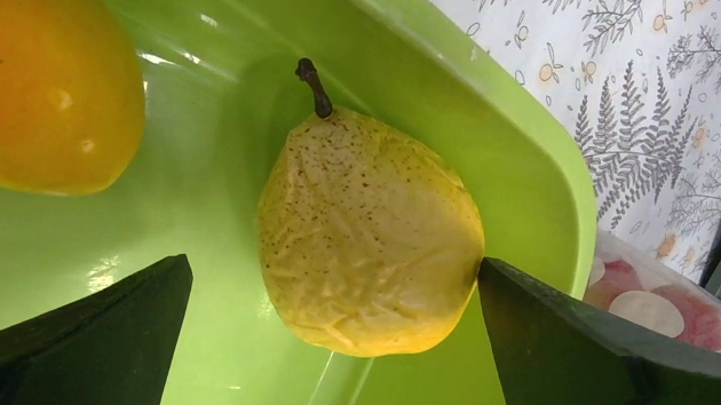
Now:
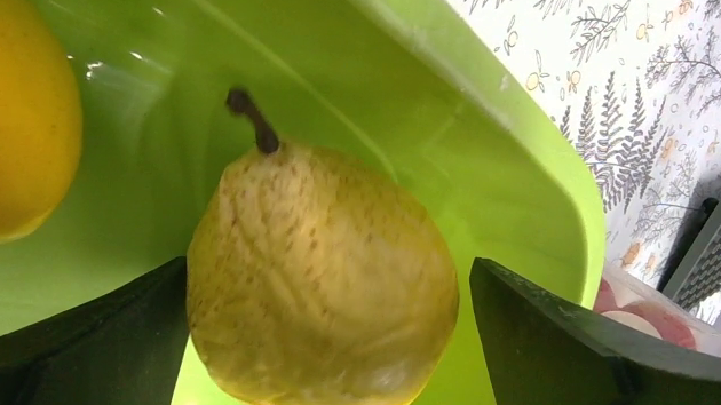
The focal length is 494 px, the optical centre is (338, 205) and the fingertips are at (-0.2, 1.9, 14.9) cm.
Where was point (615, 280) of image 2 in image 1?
[639, 264]
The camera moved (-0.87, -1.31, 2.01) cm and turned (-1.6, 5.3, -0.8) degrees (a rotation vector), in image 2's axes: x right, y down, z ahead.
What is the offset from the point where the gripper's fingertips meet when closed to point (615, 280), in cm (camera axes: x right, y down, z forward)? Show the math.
Same point in image 1: (639, 264)
Lens distortion: small
Corrected for the turn = (639, 264) rotated by (1.6, -5.3, 0.8) degrees = (578, 251)
Shift in x = 578 - 615 = -37 px
Pixels from centre = 578 - 338 = 240 px
Depth = (focal length * move right - pixels from centre * move ahead) / shift = (494 * (-0.87) - 240 * 2.01) / (-37) = (-429.78 - 482.4) / (-37) = -912.18 / (-37) = 24.7 cm
Right of the camera = (x - centre x) * depth / focal length = (615 - 338) * 24.7 / 494 = 13.8 cm
Down from the camera = (y - centre y) * depth / focal length = (280 - 205) * 24.7 / 494 = 3.8 cm
Offset = (right, down, depth) - fingertips = (13.8, 3.8, 24.7) - (-0.2, 1.9, 14.9) = (14.0, 1.9, 9.8) cm
Between the fingers? no
